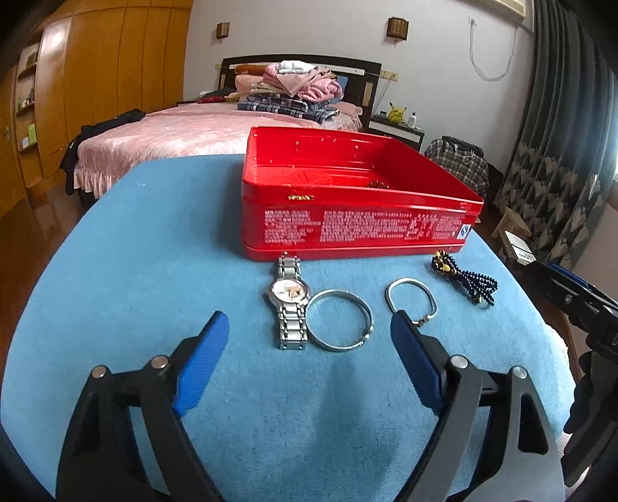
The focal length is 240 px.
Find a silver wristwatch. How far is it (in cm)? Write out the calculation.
Location: (288, 293)
Endpoints: (274, 305), (309, 297)
Size in the image = √((309 - 274)² + (305 - 297)²) = 36 px
Real size ≈ 2.5 cm
Distance = focal length · real size / size in the image = 240 · 2.5 / 36 = 16.7 cm
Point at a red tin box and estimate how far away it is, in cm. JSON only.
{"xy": [309, 204], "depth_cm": 16.4}
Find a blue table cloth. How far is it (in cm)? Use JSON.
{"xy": [314, 424], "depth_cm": 10.1}
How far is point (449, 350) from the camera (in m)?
0.141
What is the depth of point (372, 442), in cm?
9.3
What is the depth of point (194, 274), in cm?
17.0
